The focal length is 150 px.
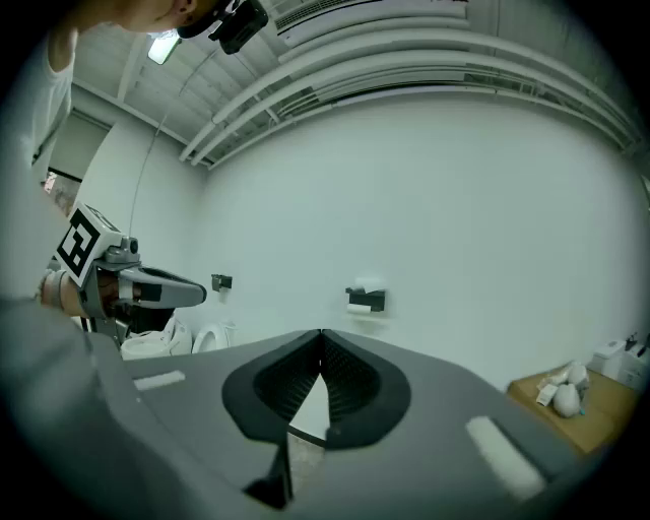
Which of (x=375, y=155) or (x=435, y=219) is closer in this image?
(x=435, y=219)

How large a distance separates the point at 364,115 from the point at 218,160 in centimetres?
181.6

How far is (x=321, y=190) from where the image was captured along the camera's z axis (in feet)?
3.002

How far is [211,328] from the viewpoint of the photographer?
0.742 metres

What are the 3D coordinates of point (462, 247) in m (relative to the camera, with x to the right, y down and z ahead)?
(0.614, -0.039, 0.546)

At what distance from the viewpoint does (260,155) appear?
131.9 centimetres

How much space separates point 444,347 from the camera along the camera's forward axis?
500 millimetres

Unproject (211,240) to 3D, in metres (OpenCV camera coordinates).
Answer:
(-1.156, -0.164, 1.384)

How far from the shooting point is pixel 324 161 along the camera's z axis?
0.953m

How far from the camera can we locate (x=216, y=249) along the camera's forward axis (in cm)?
130.6

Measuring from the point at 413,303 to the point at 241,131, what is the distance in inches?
102.13

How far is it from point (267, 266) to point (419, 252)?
34.79 inches

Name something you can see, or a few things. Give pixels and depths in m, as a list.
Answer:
- holder (367, 300): 0.640 m

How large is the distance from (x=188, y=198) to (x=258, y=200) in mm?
1410

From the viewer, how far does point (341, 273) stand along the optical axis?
2.513ft

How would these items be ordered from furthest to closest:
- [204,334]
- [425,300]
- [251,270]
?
[251,270], [204,334], [425,300]

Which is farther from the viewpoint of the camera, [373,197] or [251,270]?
[251,270]

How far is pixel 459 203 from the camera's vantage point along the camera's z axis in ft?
1.883
